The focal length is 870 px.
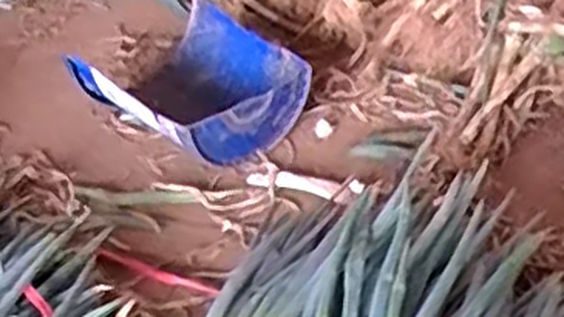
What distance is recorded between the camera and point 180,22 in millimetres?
2089

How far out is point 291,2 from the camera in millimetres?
2081

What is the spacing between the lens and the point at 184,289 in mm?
1312

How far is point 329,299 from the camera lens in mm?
993

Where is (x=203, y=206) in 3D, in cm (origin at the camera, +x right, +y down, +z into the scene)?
(-13.3, 8.1, 146.9)

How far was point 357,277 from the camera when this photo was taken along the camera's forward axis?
1002mm

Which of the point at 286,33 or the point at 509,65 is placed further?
the point at 286,33

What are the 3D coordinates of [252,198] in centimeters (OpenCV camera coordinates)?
(-5.0, 6.8, 146.6)

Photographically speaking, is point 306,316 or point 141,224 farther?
point 141,224

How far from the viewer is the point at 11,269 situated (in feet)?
3.97

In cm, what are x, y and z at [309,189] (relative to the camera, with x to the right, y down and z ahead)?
(4.7, 5.3, 150.5)

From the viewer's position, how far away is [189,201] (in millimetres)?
1491

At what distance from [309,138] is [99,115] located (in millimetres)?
428

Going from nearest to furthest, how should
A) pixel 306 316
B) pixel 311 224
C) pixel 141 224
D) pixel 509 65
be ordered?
1. pixel 306 316
2. pixel 311 224
3. pixel 141 224
4. pixel 509 65

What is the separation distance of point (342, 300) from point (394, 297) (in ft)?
0.19

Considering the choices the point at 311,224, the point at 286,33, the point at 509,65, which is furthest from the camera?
the point at 286,33

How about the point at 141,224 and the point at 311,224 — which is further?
the point at 141,224

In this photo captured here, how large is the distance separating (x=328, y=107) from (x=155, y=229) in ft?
1.47

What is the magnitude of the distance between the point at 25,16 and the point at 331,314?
161.3cm

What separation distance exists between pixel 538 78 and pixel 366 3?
0.41 m

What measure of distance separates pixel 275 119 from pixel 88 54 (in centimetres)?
57.2

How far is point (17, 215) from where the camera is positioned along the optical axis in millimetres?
1475

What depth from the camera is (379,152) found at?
1.56m
